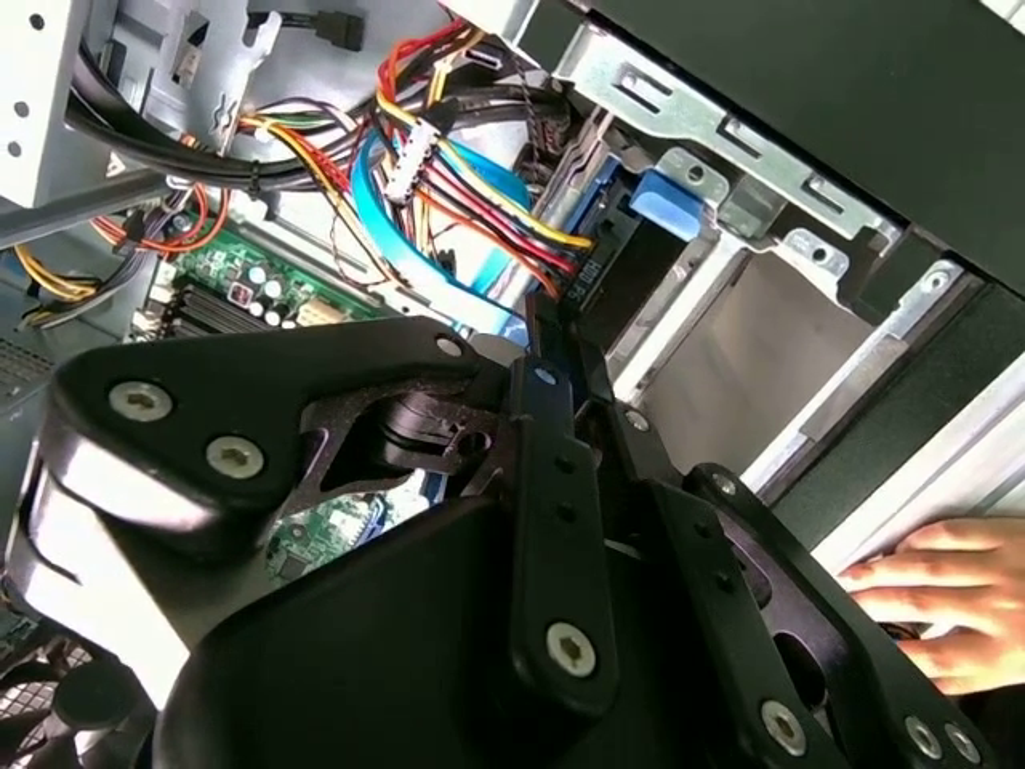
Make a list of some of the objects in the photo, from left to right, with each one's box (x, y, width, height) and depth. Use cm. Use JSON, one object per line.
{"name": "green circuit board", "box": [175, 231, 206, 91], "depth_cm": 31.0}
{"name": "green circuit board", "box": [267, 495, 124, 90], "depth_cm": 38.7}
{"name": "white cable connector", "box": [384, 120, 58, 85], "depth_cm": 13.8}

